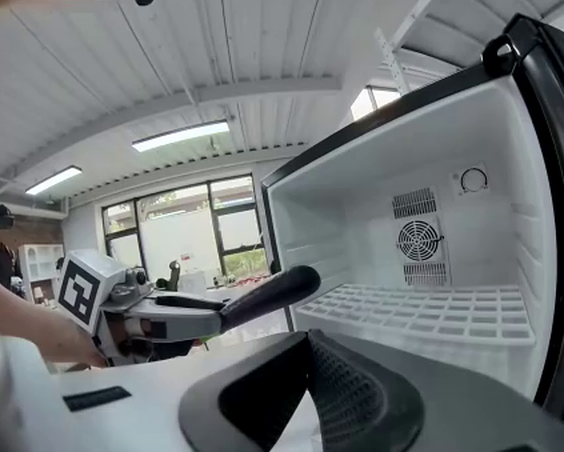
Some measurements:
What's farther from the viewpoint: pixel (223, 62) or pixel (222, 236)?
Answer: pixel (222, 236)
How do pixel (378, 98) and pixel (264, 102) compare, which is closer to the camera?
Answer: pixel (264, 102)
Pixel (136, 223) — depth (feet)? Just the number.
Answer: 12.0
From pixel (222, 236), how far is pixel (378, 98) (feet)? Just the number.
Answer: 15.4
